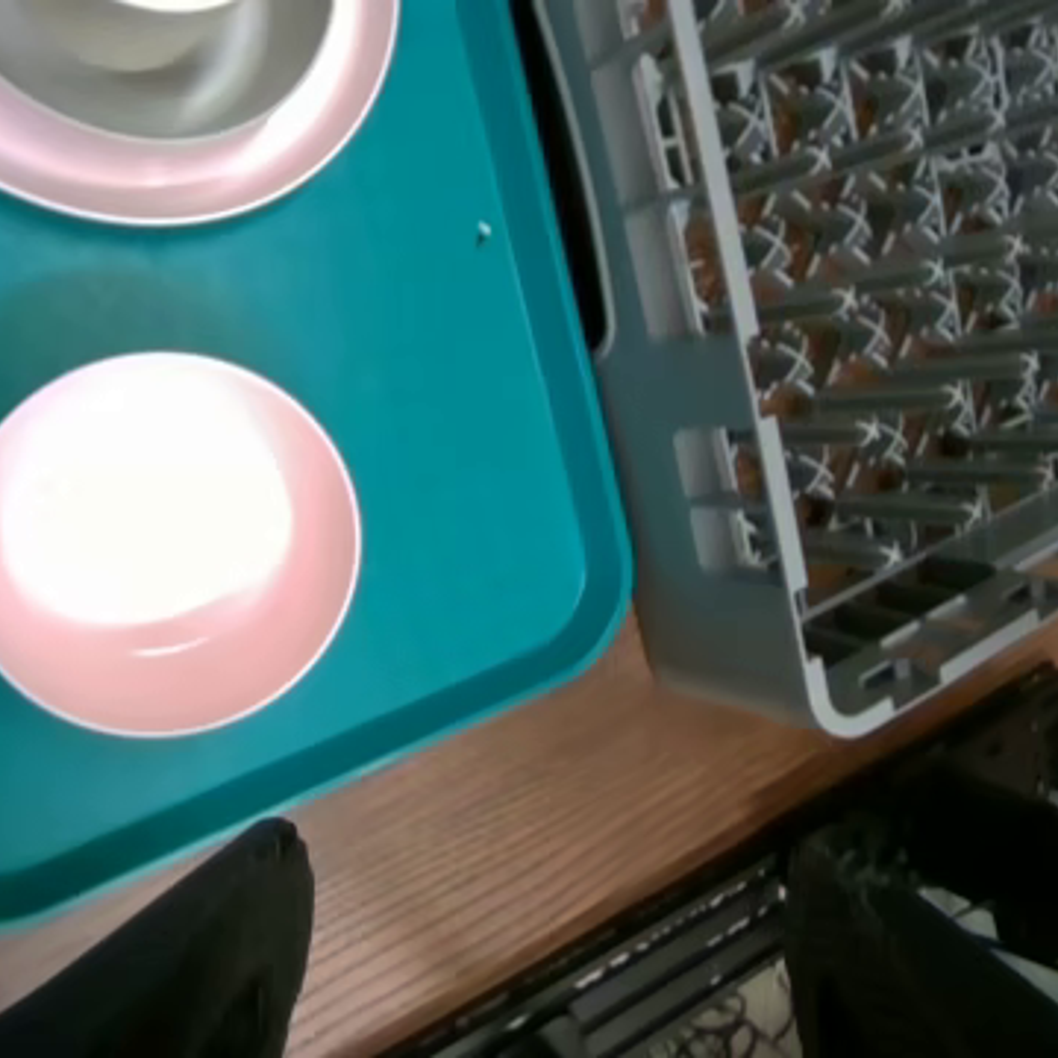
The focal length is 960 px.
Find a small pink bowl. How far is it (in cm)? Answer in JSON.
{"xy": [154, 548], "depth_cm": 33.2}
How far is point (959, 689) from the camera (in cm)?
55.8
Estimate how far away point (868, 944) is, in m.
0.07
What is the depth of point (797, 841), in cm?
49.0
